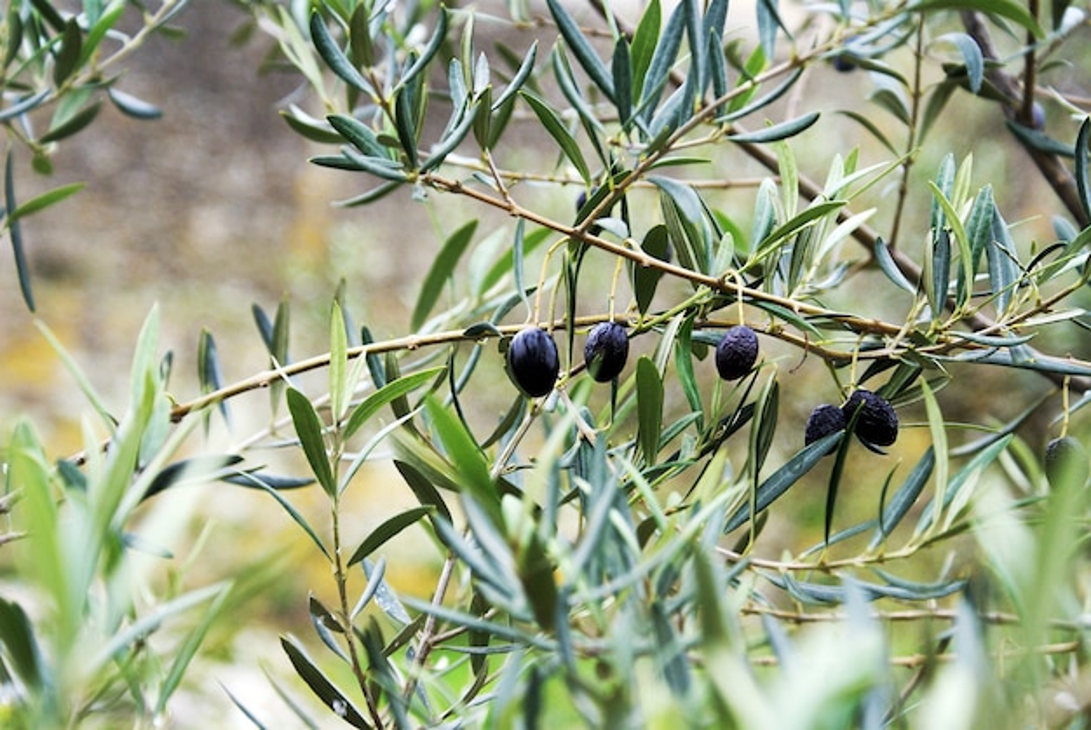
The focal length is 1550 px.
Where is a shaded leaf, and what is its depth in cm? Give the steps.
Position in the image: (311, 438)
Edge pixels: (290, 387), (332, 495)
Size in pixels = √((332 - 290)² + (495 - 387)²) = 116 px
True size ≈ 3.1 cm
Depth = focal length · true size / size in pixels = 1550 · 3.1 / 116 = 41.4 cm
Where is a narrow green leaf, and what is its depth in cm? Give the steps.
Position in the image: (189, 650)
Edge pixels: (155, 711), (227, 586)
Size in pixels = √((227 - 155)² + (711 - 586)²) = 144 px
True size ≈ 3.4 cm
Depth = focal length · true size / size in pixels = 1550 · 3.4 / 144 = 36.6 cm
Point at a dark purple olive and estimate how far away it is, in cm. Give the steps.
Position in the image: (534, 361)
Edge pixels: (528, 328), (539, 396)
Size in pixels = √((539 - 528)² + (396 - 328)²) = 69 px
True size ≈ 1.9 cm
Depth = focal length · true size / size in pixels = 1550 · 1.9 / 69 = 42.7 cm
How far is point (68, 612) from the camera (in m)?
0.300
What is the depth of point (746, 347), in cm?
42.5
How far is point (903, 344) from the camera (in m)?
0.439
